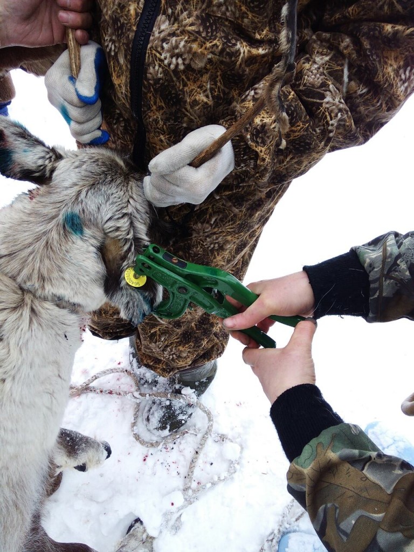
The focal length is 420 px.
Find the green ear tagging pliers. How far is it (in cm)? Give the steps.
Pixel: (198, 290)
Opposite edges: (136, 263), (295, 324)
Size in pixels = √((295 - 136)² + (324 - 263)²) = 170 px
Actual size ≈ 23.9 cm
Depth = focal length × actual size / size in pixels = 420 × 23.9 / 170 = 59.0 cm
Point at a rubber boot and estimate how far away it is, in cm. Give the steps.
Pixel: (171, 409)
Opposite edges: (145, 428), (211, 360)
Size in pixels = √((211 - 145)² + (428 - 360)²) = 95 px
Actual size ≈ 24.5 cm
Depth = focal length × actual size / size in pixels = 420 × 24.5 / 95 = 108.3 cm
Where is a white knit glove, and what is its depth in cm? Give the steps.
Pixel: (80, 94)
Opposite edges: (81, 46), (85, 142)
Size in pixels = √((85 - 81)² + (142 - 46)²) = 96 px
Actual size ≈ 13.1 cm
Depth = focal length × actual size / size in pixels = 420 × 13.1 / 96 = 57.3 cm
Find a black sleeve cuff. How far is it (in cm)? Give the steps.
Pixel: (301, 417)
Opposite edges: (283, 450), (317, 387)
Size in pixels = √((317 - 283)² + (450 - 387)²) = 72 px
Actual size ≈ 8.6 cm
Depth = focal length × actual size / size in pixels = 420 × 8.6 / 72 = 50.2 cm
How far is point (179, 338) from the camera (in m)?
0.844
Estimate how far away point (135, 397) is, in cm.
112.4
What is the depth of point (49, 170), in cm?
60.7
